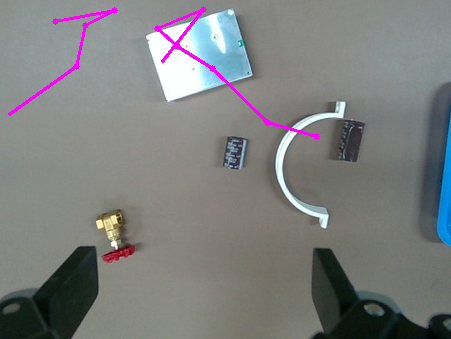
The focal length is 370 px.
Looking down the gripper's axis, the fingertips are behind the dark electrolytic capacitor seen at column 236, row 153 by 15 inches.
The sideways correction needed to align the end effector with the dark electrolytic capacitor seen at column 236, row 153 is 1 inch to the right.
